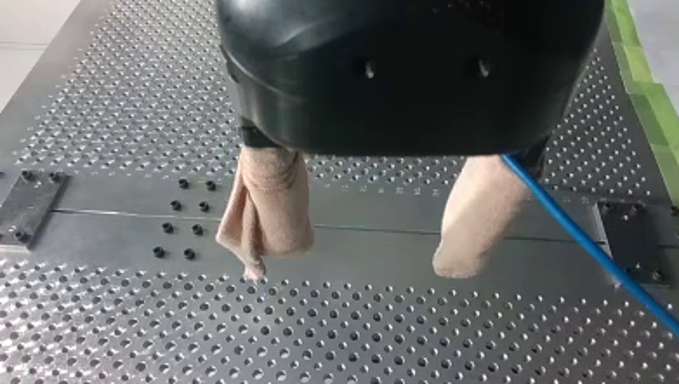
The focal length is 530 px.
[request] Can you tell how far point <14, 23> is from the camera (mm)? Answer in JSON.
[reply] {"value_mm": 1800}
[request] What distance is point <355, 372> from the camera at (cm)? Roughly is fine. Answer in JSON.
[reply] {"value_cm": 44}
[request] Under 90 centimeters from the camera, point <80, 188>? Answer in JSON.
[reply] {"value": true}
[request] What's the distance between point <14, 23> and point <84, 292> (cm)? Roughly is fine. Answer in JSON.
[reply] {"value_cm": 169}
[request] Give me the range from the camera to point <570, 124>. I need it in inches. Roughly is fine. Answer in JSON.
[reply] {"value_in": 25}
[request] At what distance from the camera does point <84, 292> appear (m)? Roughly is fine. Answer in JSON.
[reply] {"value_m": 0.50}
